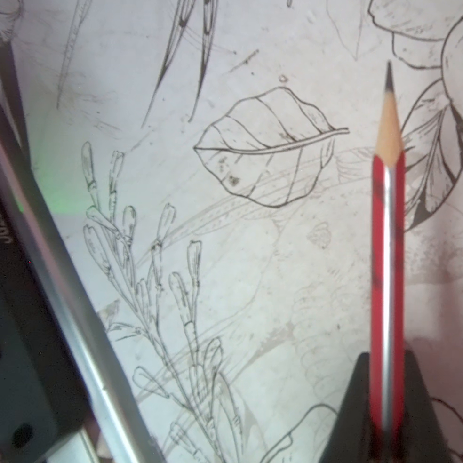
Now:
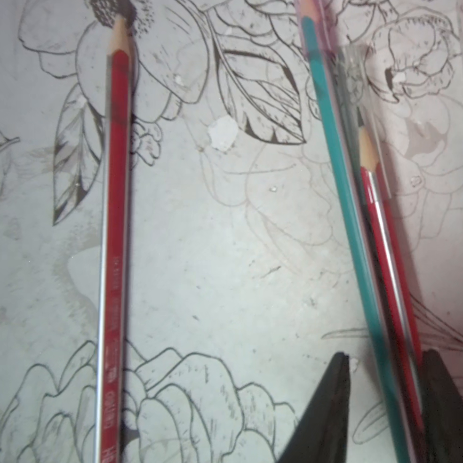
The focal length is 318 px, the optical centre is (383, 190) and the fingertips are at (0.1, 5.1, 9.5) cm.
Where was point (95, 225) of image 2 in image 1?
[435, 258]
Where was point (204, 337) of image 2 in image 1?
out of view
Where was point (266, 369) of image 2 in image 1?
out of view
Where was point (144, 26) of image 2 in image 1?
out of view
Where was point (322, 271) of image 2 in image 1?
out of view
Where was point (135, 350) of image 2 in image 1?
out of view
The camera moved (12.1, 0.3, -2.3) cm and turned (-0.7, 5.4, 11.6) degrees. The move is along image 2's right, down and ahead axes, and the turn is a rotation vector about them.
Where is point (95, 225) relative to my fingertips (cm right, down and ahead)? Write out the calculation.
In image 1: (435, 258)
Lens distortion: small
Without the rotation = (435, 258) rotated by (0.7, -5.4, -11.6) degrees = (417, 244)
Disparity in x = 417 - 95 = 322 px
Pixels from centre = 417 - 383 = 34 px
Depth = (focal length * move right - pixels from centre * move ahead) / disparity = (318 * 12.1 - 34 * (-2.3)) / 322 = (3847.8 - (-78.2)) / 322 = 3926 / 322 = 12.2 cm
Right of the camera = (x - centre x) * depth / focal length = (95 - 383) * 12.2 / 318 = -11.0 cm
Down from the camera = (y - centre y) * depth / focal length = (225 - 190) * 12.2 / 318 = 1.3 cm
From the fingertips = (right, down, depth) - fingertips = (-11.0, 1.3, 12.2) - (0.1, 5.1, 9.5) = (-11.1, -3.8, 2.7) cm
Between the fingers? no
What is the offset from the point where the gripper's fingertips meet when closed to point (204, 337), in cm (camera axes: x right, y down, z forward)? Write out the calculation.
In image 1: out of view, so can't triangulate
Estimated depth: about 11.5 cm
Right of the camera: about -6.5 cm
Down from the camera: about 5.0 cm
From the fingertips = (right, down, depth) - fingertips = (-6.5, 5.0, 11.5) - (0.1, 5.1, 9.5) = (-6.6, -0.1, 2.0) cm
Between the fingers? no
